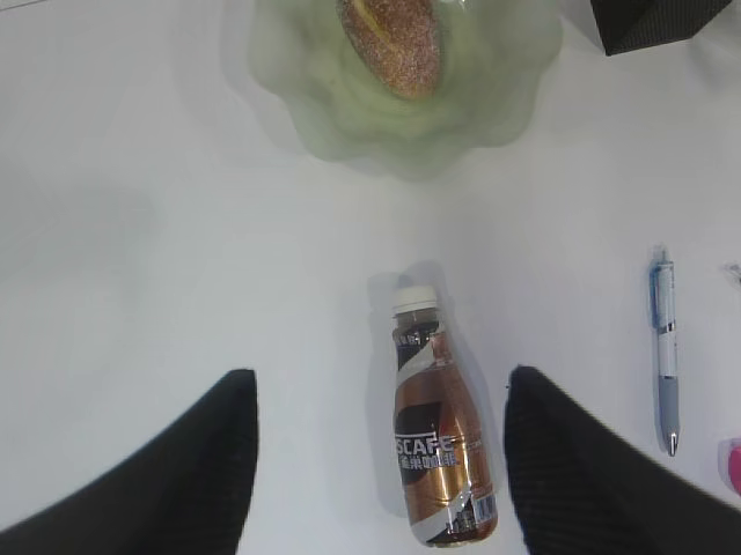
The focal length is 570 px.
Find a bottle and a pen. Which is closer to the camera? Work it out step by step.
Bottle: pixel (444, 461), depth ~ 35.6 cm
Pen: pixel (662, 276), depth ~ 42.1 cm
Compare the depths: 35.6 < 42.1
Closer to the camera: bottle
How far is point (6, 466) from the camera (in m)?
0.411
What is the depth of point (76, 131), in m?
0.445
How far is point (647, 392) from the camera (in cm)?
41.9
